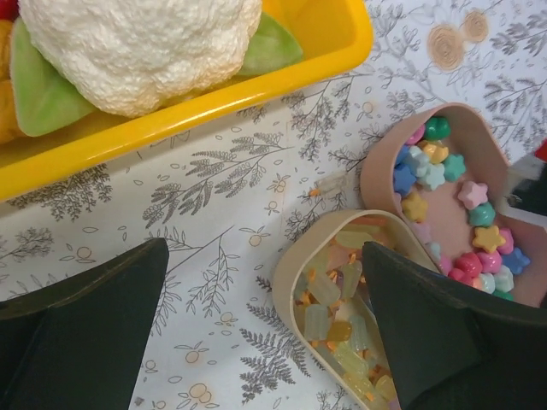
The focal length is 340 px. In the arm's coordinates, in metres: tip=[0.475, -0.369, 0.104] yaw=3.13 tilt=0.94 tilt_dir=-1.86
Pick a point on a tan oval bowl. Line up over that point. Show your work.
Tan oval bowl: at (472, 140)
Where the gripper would land: (222, 235)
Error right in the image ≈ 0.183 m
Error up in the image ≈ 0.071 m
Image right, in the arm's axes = (cos(yaw), sin(yaw)) = (cos(3.13), sin(3.13)) = (-1.000, 0.012)
Image up, in the arm's axes = (-sin(yaw), cos(yaw)) = (-0.012, -1.000)
Move = error right * image right + error up * image up = 0.183 * (-1.000, 0.012) + 0.071 * (-0.012, -1.000) = (-0.184, -0.069) m
New position = tip + move = (0.475, -0.369) + (-0.184, -0.069) = (0.291, -0.438) m
Distance to move = sqrt((-0.184)^2 + (-0.069)^2) = 0.197 m
Lined up already (within 0.02 m)? 0.197 >= 0.02, so no
